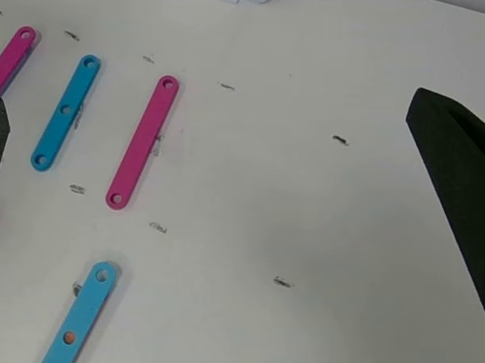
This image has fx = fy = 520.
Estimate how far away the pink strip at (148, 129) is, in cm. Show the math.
True size ≈ 12.9 cm
Edges: (113, 208), (172, 76)
Apparent size = √((172 - 113)² + (208 - 76)²) = 145 px
Depth = focal length × true size / apparent size = 520 × 12.9 / 145 = 46.3 cm
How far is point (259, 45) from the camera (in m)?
0.48
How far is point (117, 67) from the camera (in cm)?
48.7
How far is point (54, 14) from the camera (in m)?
0.52
